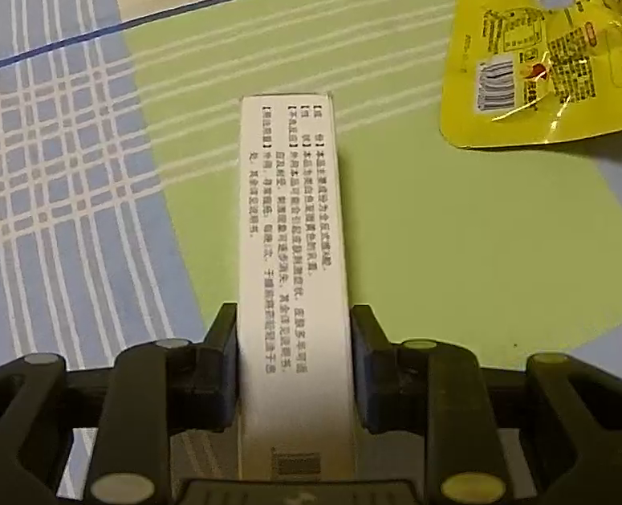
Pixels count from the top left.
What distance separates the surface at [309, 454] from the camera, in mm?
That's 128 mm.
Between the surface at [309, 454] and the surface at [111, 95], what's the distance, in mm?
About 146 mm apart.
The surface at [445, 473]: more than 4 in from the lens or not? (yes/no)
No.
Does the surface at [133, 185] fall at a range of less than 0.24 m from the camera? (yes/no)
Yes.
